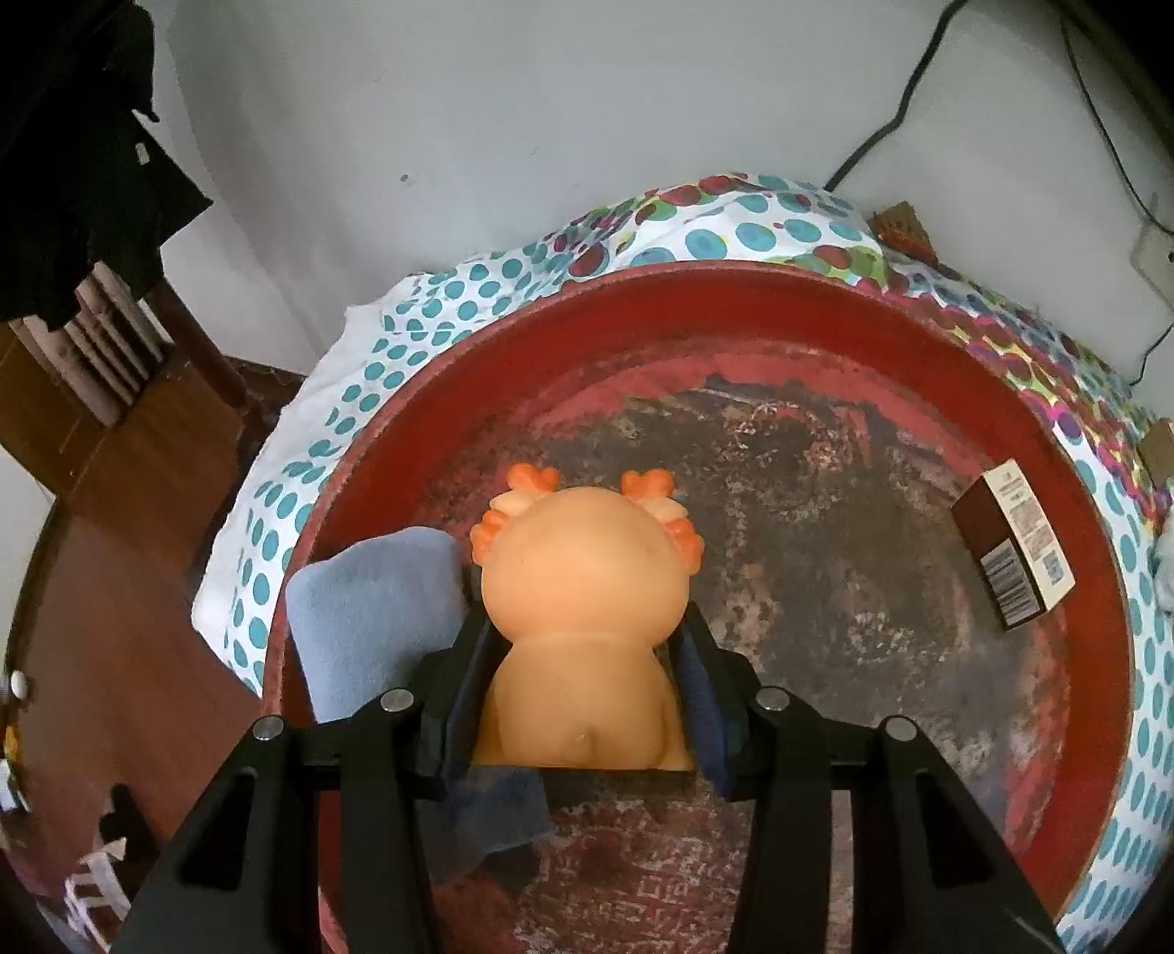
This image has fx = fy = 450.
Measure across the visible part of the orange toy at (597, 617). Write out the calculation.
Physical span ≈ 4.4 cm
Edge pixels: (488, 613), (678, 621)
Apparent span = √((678 − 488)² + (621 − 613)²) = 190 px
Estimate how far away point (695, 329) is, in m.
0.195
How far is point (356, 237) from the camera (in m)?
0.512
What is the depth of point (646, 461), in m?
0.172
